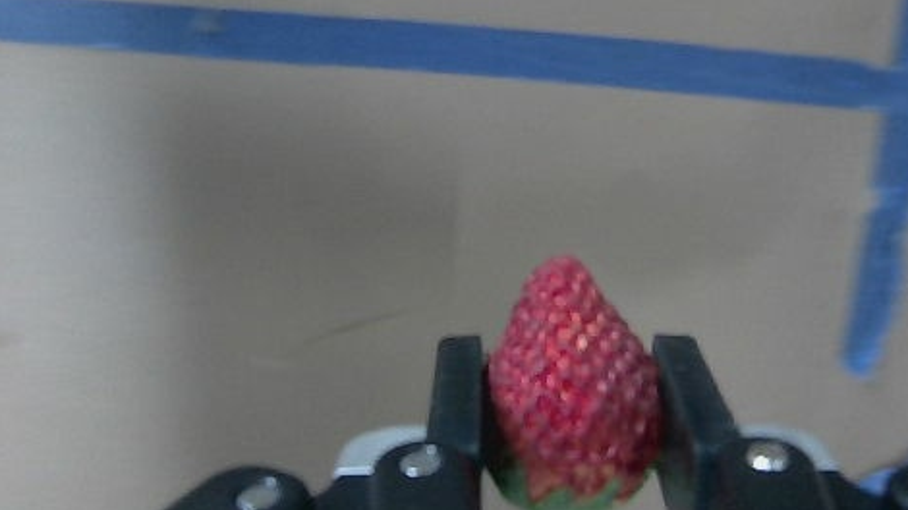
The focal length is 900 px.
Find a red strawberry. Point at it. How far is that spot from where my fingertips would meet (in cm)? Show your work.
Where the fingertips would meet: pixel (569, 397), depth ≈ 15.9 cm
Red strawberry: pixel (572, 375), depth ≈ 14.1 cm
Ahead = object depth - fingertip depth = 14.1 - 15.9 = -1.8 cm
Right of the fingertips ≈ -0.1 cm
Down from the fingertips ≈ -0.8 cm
Distance = sqrt(ahead^2 + right^2 + down^2) = sqrt((-1.8)^2 + (-0.1)^2 + (-0.8)^2) = 2.0 cm
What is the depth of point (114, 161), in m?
0.173
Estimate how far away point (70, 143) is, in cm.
17.2
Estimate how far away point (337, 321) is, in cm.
18.2
